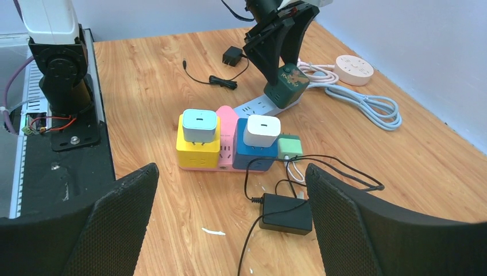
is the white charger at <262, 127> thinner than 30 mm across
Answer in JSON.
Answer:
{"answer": false}
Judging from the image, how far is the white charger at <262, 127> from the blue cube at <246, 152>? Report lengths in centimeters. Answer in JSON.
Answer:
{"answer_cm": 4.8}
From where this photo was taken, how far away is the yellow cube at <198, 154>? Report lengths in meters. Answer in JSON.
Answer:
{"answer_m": 0.340}
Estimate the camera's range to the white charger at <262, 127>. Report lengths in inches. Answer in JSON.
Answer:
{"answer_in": 12.3}
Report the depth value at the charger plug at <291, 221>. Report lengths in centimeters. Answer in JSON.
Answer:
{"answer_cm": 34.1}
